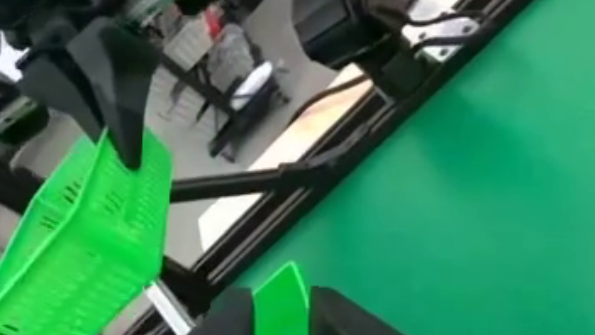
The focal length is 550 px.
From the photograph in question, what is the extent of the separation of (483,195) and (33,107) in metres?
0.36

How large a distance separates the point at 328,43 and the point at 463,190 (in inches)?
7.48

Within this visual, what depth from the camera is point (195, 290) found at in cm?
65.2

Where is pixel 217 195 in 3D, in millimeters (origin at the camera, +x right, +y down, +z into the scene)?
(-89, 31, 597)

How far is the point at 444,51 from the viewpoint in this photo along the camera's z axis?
23.26 inches

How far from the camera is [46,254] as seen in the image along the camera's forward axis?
0.22 meters

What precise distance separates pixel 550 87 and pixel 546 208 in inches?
4.73

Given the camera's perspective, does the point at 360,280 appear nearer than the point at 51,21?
No

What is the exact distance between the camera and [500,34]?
576 mm

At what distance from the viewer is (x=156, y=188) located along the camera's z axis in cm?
29.6

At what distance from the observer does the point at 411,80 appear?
0.59 metres

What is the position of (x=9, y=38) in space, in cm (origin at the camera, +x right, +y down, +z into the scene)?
(-15.9, -7.2, 28.9)

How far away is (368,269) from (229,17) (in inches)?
124.78

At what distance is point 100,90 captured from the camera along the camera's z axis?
0.937 feet

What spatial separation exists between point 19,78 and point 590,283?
377mm

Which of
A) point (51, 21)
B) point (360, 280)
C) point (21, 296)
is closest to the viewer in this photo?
point (21, 296)

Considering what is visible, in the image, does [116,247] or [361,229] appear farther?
[361,229]

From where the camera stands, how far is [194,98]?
2.57 meters

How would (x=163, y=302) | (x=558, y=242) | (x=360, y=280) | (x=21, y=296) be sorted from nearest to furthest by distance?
1. (x=21, y=296)
2. (x=558, y=242)
3. (x=360, y=280)
4. (x=163, y=302)

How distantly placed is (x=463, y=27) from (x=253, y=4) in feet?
9.91

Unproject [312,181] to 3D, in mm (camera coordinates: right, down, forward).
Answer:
(15, 17, 620)

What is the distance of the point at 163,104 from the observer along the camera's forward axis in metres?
2.55

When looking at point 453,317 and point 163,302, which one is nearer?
point 453,317
